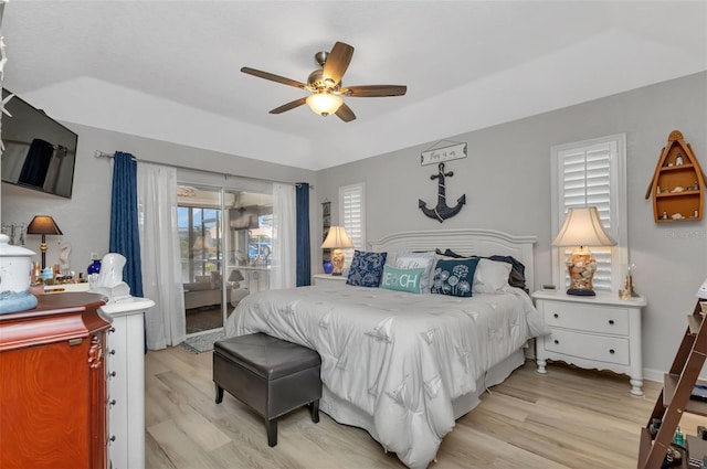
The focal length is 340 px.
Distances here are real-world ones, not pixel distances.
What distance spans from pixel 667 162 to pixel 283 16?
3.27 meters

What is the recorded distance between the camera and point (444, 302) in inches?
107

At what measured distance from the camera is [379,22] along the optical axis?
261 centimetres

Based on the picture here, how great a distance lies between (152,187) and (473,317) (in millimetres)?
3882

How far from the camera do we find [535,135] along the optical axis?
353 centimetres

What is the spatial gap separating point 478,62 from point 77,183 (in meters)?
4.26

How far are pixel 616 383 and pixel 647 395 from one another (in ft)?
0.77

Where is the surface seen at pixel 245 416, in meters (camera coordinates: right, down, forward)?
(-0.77, 1.31, 2.44)

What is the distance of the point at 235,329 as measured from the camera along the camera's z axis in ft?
10.3

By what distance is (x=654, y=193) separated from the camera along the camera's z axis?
9.23 ft

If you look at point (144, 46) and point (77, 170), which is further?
point (77, 170)

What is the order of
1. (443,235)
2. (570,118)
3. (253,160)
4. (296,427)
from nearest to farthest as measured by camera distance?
(296,427) → (570,118) → (443,235) → (253,160)

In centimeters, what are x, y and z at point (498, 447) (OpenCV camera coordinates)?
(87, 127, 204)

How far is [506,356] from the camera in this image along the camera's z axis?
2.72 metres

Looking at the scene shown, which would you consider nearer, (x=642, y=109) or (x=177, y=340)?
(x=642, y=109)

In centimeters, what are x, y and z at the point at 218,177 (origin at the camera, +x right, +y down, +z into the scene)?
(-190, -81, 479)

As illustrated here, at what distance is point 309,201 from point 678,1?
4725 millimetres

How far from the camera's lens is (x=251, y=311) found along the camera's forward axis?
9.98ft

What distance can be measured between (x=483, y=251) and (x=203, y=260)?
3666 mm

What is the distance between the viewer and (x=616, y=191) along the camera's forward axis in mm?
3047

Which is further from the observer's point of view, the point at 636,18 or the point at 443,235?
the point at 443,235

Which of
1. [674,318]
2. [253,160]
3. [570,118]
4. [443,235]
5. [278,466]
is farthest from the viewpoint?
[253,160]

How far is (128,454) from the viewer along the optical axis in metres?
1.56
